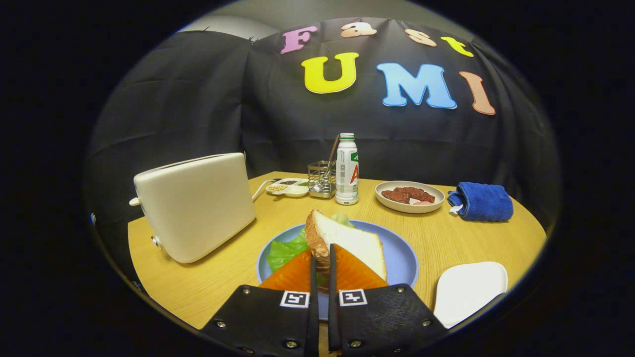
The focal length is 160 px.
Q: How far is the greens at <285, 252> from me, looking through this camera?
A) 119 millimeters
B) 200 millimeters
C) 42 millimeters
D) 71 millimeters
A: B
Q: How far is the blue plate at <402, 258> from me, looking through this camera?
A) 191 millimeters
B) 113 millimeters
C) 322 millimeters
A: A
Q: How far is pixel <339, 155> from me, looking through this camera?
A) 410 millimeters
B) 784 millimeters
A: A
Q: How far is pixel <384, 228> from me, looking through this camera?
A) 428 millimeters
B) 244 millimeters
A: B
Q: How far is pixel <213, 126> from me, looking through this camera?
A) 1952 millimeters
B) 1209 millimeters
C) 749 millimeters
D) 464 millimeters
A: C
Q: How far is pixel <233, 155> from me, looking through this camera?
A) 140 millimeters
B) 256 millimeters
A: B
